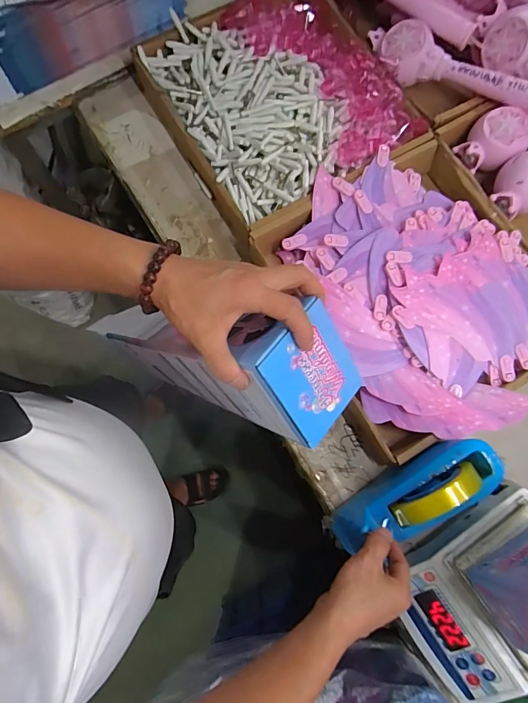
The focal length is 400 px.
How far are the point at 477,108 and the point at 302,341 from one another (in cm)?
61.0

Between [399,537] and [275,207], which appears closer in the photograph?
[399,537]

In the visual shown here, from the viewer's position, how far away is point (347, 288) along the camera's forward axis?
1.831 feet

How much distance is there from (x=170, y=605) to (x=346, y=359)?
1.075 meters

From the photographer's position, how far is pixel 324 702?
400mm

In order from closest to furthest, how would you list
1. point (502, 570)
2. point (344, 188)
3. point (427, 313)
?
1. point (502, 570)
2. point (427, 313)
3. point (344, 188)

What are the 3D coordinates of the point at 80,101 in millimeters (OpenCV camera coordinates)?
(-314, -423, 704)

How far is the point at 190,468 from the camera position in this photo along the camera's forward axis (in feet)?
3.976

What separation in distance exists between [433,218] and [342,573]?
50.0cm

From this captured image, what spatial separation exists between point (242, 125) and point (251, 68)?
0.341 feet

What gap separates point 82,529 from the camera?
0.262 meters

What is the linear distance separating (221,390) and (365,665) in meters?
0.387

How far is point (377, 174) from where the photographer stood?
62.1cm

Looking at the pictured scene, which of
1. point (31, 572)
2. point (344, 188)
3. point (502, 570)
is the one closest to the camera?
point (31, 572)

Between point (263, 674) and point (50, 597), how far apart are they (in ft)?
0.652

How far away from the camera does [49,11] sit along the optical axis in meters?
0.623

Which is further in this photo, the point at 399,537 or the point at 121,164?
the point at 121,164

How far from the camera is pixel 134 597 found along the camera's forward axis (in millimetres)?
312

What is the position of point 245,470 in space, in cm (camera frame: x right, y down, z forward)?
(-6.0, 37.7, 121.8)

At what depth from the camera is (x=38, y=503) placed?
0.253 m

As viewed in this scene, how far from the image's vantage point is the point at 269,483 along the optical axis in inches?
47.27

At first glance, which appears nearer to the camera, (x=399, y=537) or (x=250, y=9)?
(x=399, y=537)

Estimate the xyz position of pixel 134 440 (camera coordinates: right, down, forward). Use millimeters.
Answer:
(-130, 91, 392)
